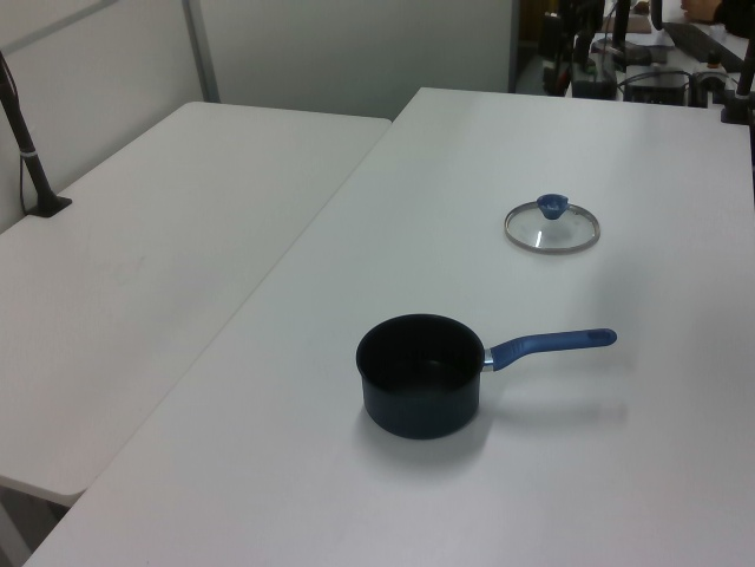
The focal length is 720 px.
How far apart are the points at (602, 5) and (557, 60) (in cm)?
12.3
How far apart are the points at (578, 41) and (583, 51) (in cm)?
1.6
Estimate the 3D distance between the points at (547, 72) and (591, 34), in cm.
10.5
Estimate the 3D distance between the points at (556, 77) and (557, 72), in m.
0.007
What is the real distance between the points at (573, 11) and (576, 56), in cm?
11.7
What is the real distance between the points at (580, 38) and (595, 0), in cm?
10.6
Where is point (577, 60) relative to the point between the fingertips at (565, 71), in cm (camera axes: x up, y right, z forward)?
2.4, 2.5, 2.6
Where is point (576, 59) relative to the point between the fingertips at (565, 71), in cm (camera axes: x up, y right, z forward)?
2.6, 2.3, 2.6
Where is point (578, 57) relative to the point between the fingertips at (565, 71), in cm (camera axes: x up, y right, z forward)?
2.8, 2.6, 2.2
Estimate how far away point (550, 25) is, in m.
1.001
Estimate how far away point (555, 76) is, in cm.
105.7
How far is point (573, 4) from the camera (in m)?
1.007
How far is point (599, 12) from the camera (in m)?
1.078
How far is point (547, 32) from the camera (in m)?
1.007
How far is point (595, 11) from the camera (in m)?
1.082
